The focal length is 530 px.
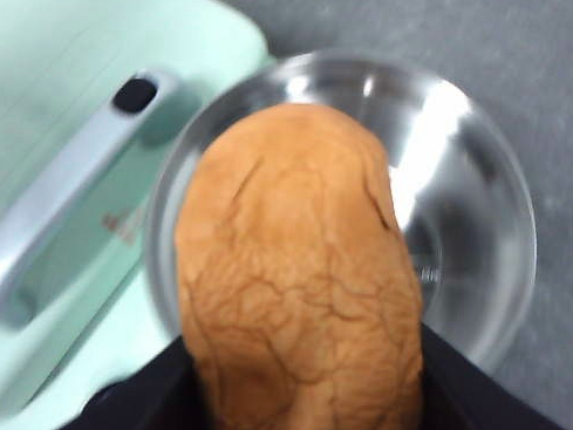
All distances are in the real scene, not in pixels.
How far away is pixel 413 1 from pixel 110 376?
34.4cm

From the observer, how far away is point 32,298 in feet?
0.83

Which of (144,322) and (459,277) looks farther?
(144,322)

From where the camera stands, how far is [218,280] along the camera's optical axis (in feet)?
0.29

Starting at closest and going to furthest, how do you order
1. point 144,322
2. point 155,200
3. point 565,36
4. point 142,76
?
point 155,200
point 142,76
point 144,322
point 565,36

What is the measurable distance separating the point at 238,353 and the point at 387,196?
1.57 inches

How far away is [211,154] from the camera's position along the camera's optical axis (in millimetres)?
102

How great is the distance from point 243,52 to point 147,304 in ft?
0.49

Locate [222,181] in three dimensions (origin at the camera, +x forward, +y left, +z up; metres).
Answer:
(0.096, 0.012, 0.006)

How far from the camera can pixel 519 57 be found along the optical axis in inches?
15.52

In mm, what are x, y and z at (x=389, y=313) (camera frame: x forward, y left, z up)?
(90, -18, -17)

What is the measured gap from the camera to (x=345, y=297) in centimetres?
8.7

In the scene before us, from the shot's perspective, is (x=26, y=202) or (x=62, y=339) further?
(x=62, y=339)

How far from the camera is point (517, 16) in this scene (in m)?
0.41

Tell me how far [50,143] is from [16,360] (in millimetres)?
109

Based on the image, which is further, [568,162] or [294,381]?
[568,162]

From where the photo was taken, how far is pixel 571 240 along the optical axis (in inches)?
13.76

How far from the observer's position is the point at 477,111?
0.708 ft

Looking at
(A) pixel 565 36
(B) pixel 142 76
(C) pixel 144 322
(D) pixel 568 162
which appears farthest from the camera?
(A) pixel 565 36

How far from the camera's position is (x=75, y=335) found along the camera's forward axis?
27.8cm

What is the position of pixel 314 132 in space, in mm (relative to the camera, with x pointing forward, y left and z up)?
(99, -5, 16)

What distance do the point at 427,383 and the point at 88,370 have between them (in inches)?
9.12

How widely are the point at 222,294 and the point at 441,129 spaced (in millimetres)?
165
